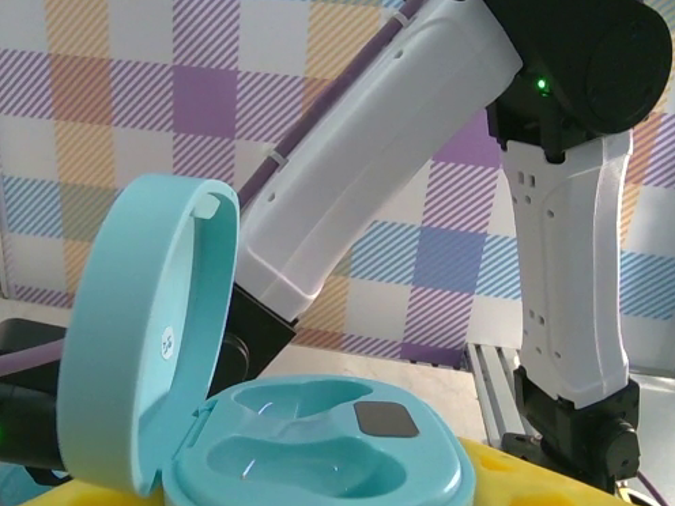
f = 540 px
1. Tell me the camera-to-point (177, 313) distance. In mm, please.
About 80 millimeters
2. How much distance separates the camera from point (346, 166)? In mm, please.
About 264 millimeters
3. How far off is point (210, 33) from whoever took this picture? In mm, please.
About 686 millimeters
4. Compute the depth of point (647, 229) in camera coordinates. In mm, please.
About 706 millimeters
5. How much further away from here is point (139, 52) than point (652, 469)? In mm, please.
About 156 millimeters
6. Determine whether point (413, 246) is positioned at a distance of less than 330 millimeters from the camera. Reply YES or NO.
NO
